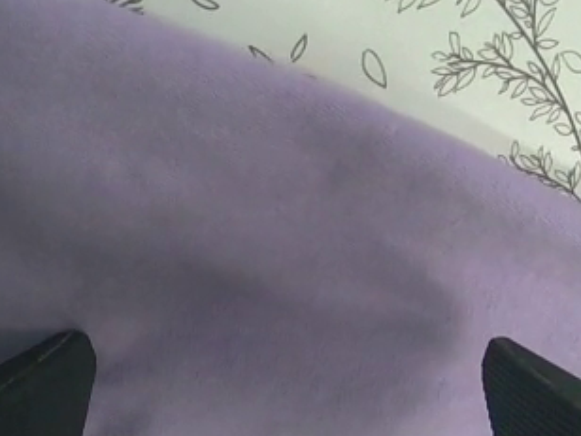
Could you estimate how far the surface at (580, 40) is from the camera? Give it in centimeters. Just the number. 14.7
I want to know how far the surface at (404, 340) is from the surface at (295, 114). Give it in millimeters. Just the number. 58
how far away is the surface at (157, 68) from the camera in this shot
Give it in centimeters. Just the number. 12.7
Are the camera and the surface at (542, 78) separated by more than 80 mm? Yes.
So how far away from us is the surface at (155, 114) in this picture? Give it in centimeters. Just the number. 13.0
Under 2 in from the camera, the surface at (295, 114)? No.
